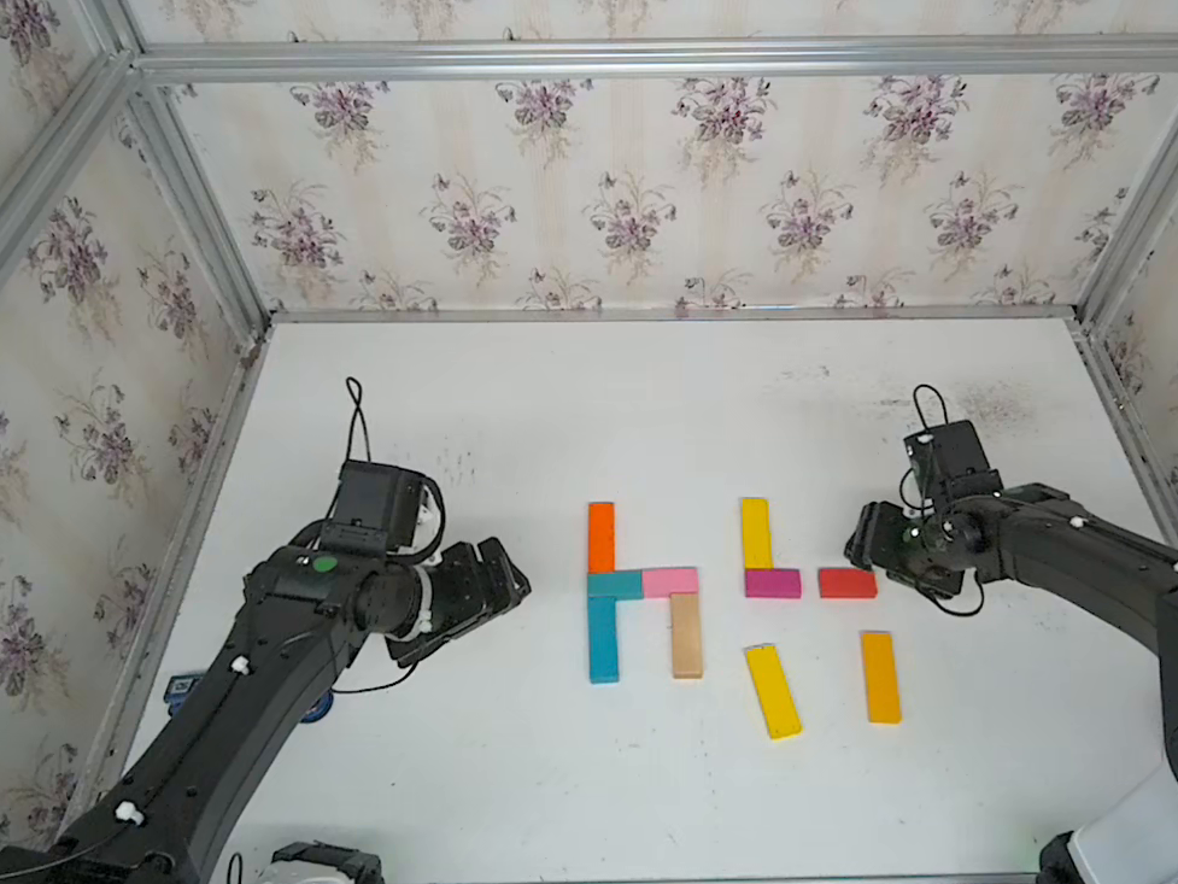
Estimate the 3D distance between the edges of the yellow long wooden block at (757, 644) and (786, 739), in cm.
9.5
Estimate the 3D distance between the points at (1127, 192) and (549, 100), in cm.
74.4
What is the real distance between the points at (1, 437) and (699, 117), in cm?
78.6
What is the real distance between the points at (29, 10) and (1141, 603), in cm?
104.2
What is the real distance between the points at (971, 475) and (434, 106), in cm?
72.3
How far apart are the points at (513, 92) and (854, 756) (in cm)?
80.7
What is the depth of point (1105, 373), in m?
1.23
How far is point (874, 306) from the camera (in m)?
1.27
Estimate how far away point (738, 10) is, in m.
0.96
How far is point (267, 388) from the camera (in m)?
1.16
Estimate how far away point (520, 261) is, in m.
1.21
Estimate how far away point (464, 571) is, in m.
0.74
